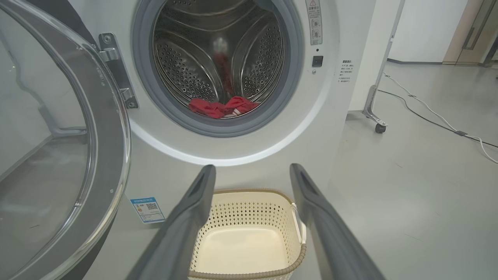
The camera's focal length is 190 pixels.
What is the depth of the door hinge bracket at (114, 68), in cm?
31.5
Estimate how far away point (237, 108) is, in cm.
48.7
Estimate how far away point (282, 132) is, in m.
0.448
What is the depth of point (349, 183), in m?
0.691
